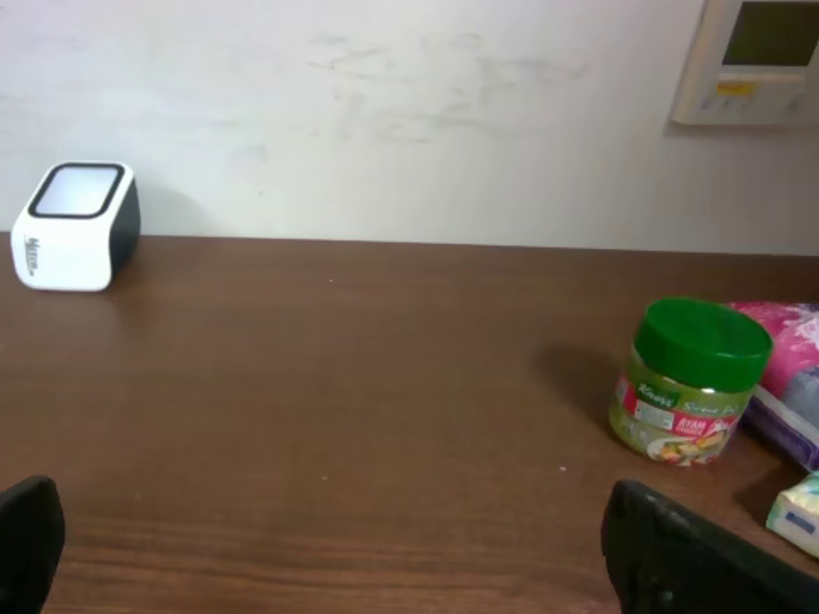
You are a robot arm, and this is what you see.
Query: How long do you think the green-lidded jar at pixel (700,355) is?
Result: 10.0cm.
Query: how far away is the green-lidded jar at pixel (700,355) from the camera in this shot
Result: 29.5cm.
